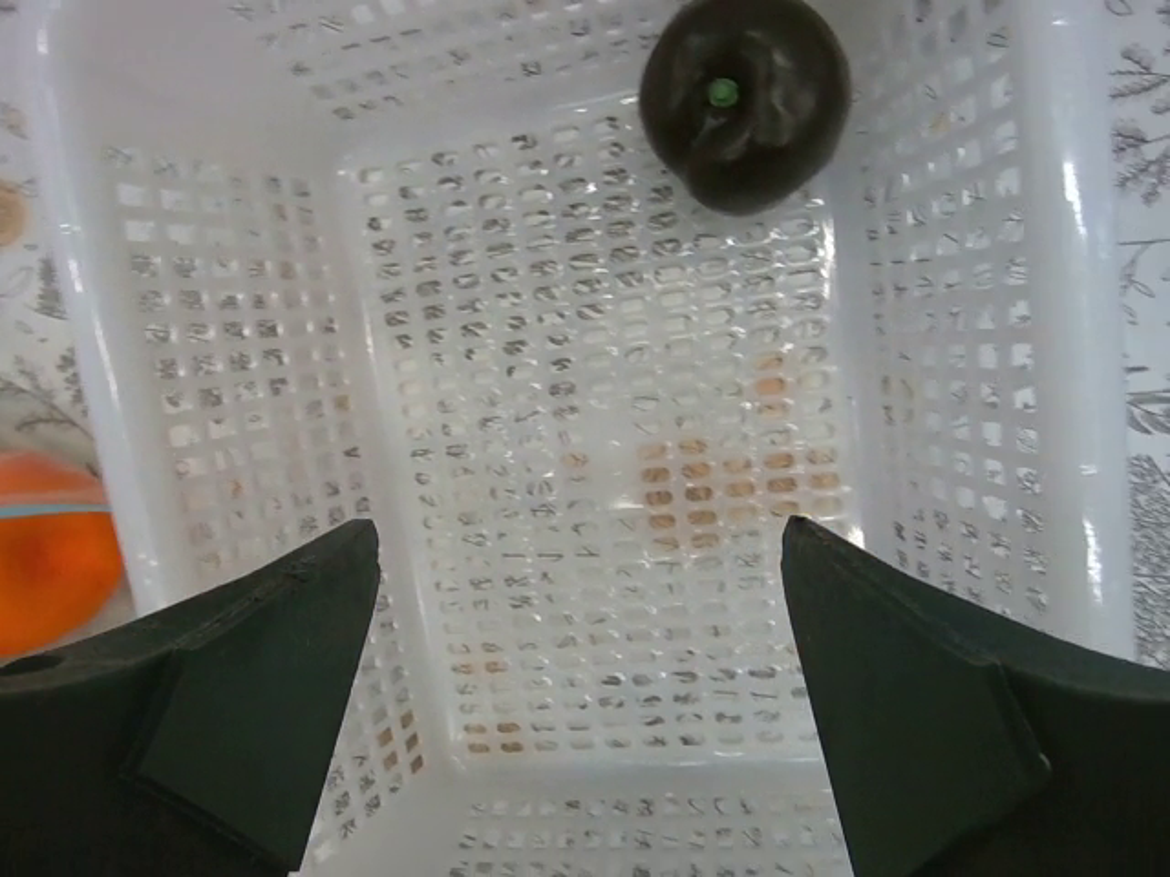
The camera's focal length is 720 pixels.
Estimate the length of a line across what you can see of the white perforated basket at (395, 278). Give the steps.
True span ≈ 26.8 cm
Edge pixels: (99, 438), (1123, 438)
Apparent span = 1123 - 99 = 1024 px
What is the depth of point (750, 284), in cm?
26.9
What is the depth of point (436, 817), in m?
0.299
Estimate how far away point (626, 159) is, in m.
0.265
